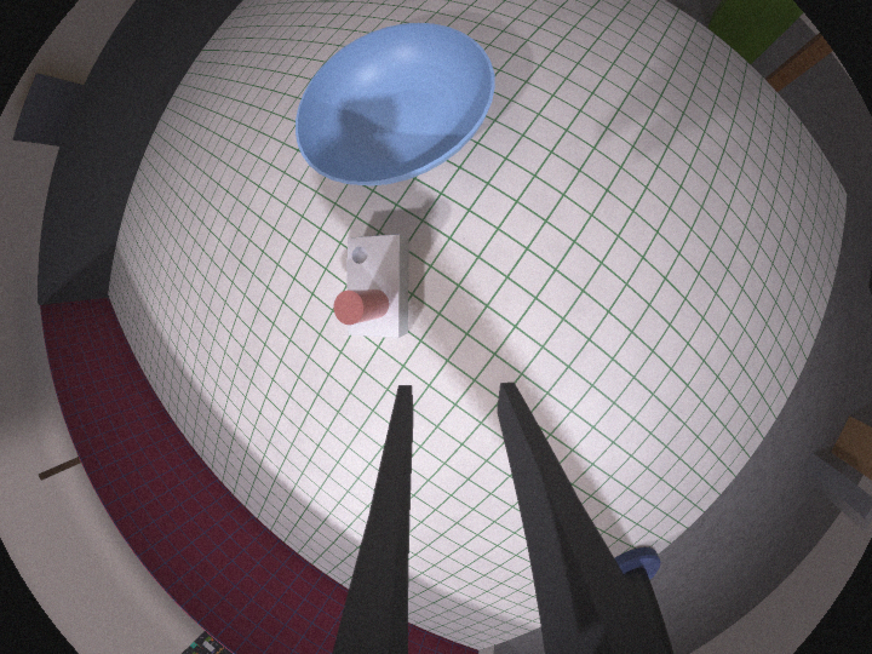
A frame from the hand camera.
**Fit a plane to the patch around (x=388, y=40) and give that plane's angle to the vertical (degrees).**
23°

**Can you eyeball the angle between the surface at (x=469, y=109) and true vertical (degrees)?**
47°

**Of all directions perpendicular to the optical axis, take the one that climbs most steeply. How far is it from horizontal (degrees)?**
15°

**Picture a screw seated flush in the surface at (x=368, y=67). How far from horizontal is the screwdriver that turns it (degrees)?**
40°

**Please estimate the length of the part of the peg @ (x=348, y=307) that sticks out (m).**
0.05 meters

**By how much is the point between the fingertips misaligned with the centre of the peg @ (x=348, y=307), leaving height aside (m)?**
0.10 meters

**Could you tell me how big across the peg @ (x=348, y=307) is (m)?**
0.03 meters

